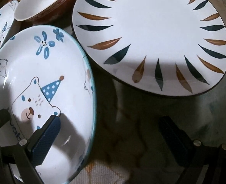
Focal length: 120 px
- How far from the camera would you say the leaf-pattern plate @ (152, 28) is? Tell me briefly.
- Approximately 123 millimetres.
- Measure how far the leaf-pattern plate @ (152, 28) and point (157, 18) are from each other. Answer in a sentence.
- It comes to 21 millimetres.
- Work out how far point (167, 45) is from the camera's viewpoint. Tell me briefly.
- About 119 millimetres.
